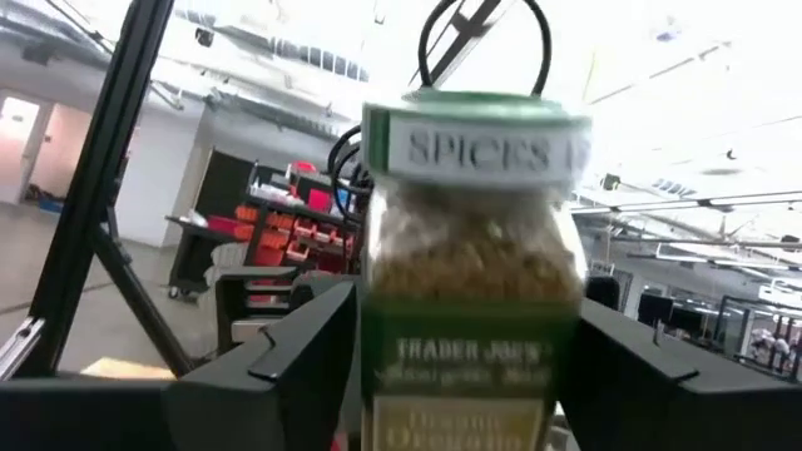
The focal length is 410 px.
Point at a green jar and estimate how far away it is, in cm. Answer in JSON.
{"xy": [478, 155], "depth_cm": 6.5}
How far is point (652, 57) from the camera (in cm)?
321.4
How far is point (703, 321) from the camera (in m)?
4.794
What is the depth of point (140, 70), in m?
0.511
